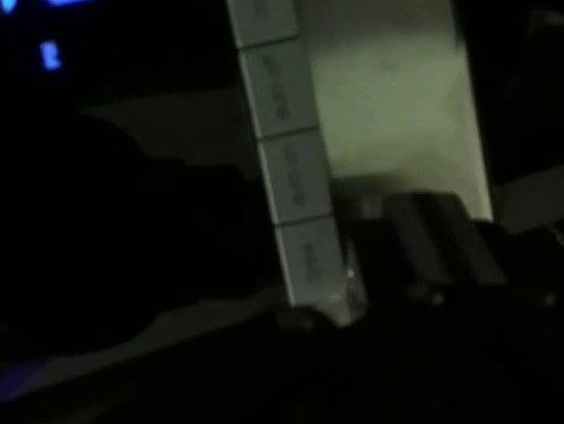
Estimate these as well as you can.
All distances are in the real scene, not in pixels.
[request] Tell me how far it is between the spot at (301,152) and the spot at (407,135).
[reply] Approximately 2.1 centimetres.
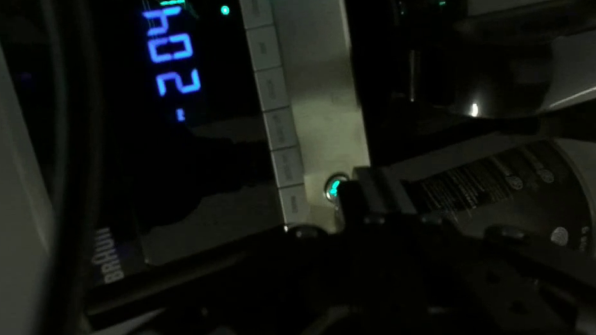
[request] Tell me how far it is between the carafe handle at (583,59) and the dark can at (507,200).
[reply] Approximately 18.1 centimetres.
